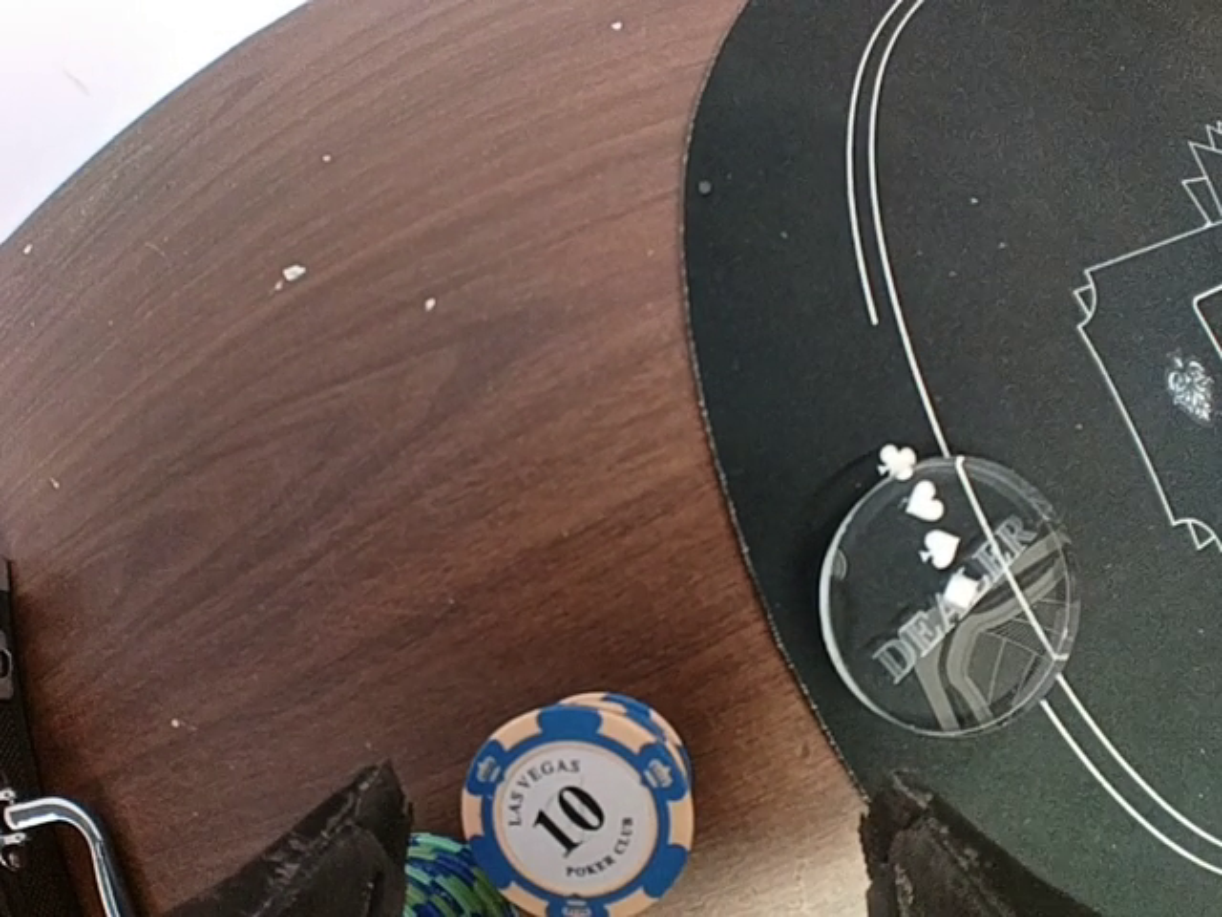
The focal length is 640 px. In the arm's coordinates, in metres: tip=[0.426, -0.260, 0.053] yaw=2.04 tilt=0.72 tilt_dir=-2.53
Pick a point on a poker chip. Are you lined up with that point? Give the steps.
Poker chip: pixel (579, 816)
Going straight down, the gripper lands at: (637, 806)
Error right in the picture ≈ -0.009 m
Error up in the picture ≈ -0.002 m
Picture right, in the arm's axes = (cos(yaw), sin(yaw)) = (cos(2.04), sin(2.04)) = (-0.452, 0.892)
Picture up, in the arm's axes = (-sin(yaw), cos(yaw)) = (-0.892, -0.452)
Move = error right * picture right + error up * picture up = -0.009 * (-0.452, 0.892) + (-0.002) * (-0.892, -0.452) = (0.006, -0.007) m
Goal = tip + move = (0.426, -0.260) + (0.006, -0.007) = (0.432, -0.267) m
Length of the move = sqrt(0.006^2 + (-0.007)^2) = 0.009 m
Lined up (within 0.02 m)? 0.009 < 0.02, so yes
